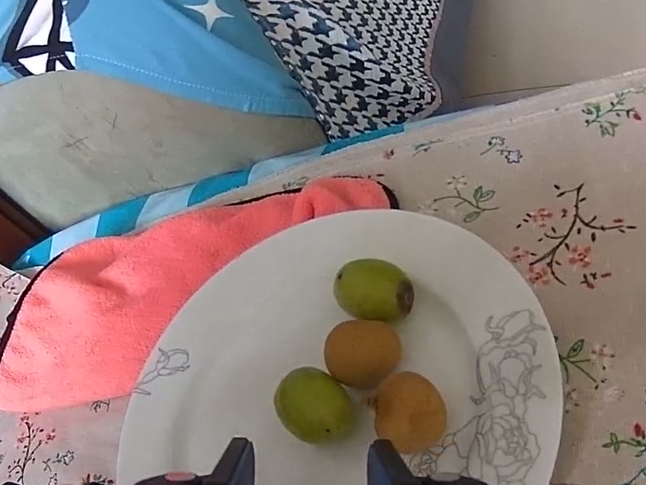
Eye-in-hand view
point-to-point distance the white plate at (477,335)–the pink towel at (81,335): 23 centimeters
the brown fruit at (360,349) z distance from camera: 22 centimeters
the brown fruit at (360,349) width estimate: 3 centimeters
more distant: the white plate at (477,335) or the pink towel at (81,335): the pink towel
